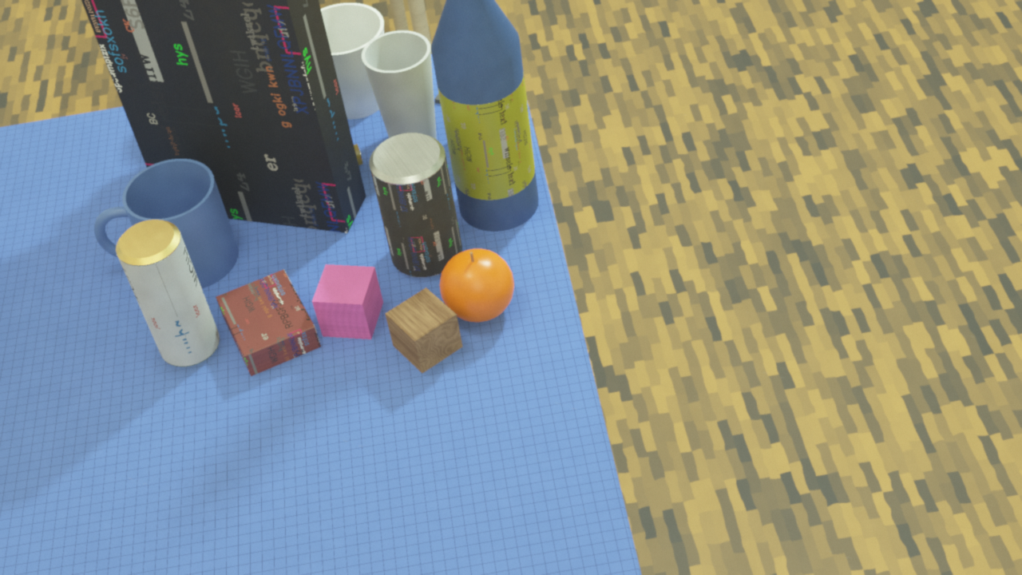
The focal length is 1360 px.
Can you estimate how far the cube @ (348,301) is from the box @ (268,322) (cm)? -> Approximately 7.5 cm
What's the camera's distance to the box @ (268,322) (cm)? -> Approximately 118.0 cm
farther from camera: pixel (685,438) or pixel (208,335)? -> Pixel (685,438)
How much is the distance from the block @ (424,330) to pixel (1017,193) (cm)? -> Approximately 161.5 cm
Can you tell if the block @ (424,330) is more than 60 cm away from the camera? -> Yes
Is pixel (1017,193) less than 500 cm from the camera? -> Yes
